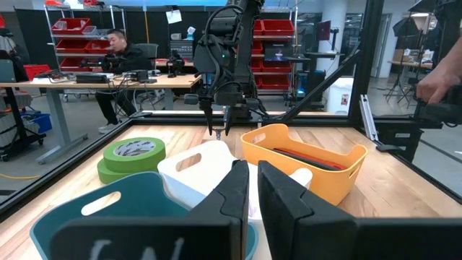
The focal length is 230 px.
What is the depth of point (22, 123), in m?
2.516
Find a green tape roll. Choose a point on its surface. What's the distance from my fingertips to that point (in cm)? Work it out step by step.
Where the fingertips would meet: at (254, 173), depth: about 11.0 cm
Green tape roll: at (133, 155), depth: about 44.9 cm
Ahead = object depth - fingertip depth = 44.9 - 11.0 = 33.9 cm
Right of the fingertips: about -20.1 cm
Down from the fingertips: about 2.6 cm
Total distance = sqrt(ahead^2 + right^2 + down^2) = sqrt(33.9^2 + (-20.1)^2 + 2.6^2) = 39.5 cm
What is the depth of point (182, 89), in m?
3.416
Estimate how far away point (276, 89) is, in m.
4.071
